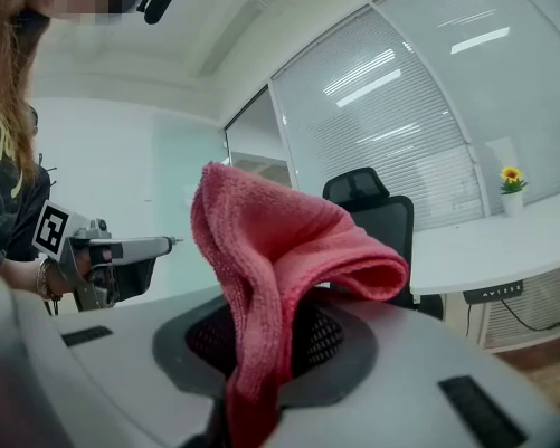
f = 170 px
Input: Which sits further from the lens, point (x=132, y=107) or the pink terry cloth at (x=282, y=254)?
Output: Point (x=132, y=107).
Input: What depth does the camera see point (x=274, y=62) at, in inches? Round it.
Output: 47 inches.
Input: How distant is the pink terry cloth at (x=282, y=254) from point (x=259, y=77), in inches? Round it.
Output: 77 inches.
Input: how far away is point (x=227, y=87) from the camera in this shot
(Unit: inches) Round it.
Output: 68 inches.
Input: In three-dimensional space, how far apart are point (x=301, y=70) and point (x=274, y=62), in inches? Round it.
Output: 16 inches.
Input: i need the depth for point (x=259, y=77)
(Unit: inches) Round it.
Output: 53 inches.
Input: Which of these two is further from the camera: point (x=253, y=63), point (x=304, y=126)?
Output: Point (x=253, y=63).
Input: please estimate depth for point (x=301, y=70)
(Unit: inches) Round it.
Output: 41 inches.
